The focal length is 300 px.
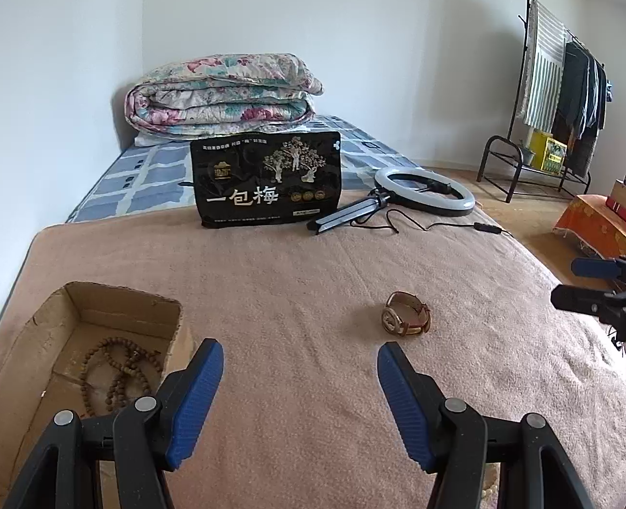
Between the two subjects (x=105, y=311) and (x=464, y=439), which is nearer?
(x=464, y=439)

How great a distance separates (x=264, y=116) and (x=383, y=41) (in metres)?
1.002

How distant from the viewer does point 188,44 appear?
1123 mm

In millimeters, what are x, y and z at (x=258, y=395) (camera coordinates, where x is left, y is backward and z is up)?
(49, -251, -130)

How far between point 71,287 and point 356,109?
5.612 ft

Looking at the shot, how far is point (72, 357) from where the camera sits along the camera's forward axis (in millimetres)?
230

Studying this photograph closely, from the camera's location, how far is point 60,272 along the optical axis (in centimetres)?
34.3

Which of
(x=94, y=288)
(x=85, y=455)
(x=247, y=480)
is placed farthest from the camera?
(x=94, y=288)

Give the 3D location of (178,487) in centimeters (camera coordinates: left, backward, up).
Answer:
(10.6, -16.6, -18.7)

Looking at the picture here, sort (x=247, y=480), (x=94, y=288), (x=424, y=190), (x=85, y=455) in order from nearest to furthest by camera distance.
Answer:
(x=85, y=455) < (x=247, y=480) < (x=94, y=288) < (x=424, y=190)

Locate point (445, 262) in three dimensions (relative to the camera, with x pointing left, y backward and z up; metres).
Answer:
(-0.216, -0.451, -0.011)

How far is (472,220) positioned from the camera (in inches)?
23.26

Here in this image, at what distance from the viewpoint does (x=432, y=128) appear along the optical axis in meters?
1.816

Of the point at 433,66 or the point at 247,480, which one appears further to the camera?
the point at 433,66

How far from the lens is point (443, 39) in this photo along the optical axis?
4.694 ft

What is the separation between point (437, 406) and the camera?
0.234 feet

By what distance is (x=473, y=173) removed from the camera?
6.692 ft

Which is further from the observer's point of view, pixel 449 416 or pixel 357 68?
pixel 357 68

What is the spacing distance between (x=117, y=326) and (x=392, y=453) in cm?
31.2

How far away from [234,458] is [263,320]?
0.161 metres

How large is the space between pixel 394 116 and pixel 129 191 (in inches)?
63.62

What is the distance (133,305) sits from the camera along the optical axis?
26.0cm

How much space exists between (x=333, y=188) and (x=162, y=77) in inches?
31.76
